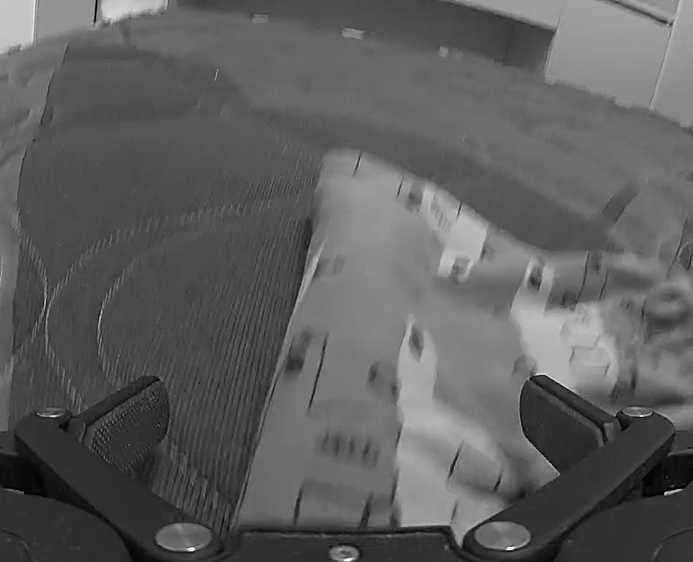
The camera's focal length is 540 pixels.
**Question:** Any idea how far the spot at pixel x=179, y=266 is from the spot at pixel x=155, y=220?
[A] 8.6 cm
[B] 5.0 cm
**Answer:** B

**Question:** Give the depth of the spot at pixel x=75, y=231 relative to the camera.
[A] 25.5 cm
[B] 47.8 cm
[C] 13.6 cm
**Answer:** A

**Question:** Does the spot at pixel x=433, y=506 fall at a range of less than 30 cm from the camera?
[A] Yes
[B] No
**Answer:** A

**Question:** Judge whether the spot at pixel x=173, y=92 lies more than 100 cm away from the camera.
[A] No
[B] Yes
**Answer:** A

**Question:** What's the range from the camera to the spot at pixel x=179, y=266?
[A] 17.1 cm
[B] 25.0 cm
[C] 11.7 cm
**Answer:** B

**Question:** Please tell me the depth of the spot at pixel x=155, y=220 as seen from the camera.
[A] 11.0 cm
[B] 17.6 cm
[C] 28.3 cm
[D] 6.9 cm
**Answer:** C

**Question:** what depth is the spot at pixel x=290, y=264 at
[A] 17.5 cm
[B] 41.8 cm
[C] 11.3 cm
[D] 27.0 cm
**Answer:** D

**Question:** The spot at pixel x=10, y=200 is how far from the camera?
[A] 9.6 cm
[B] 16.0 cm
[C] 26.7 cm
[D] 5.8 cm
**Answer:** C

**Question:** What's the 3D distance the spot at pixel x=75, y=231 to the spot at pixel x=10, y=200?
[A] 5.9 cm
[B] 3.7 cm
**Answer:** A

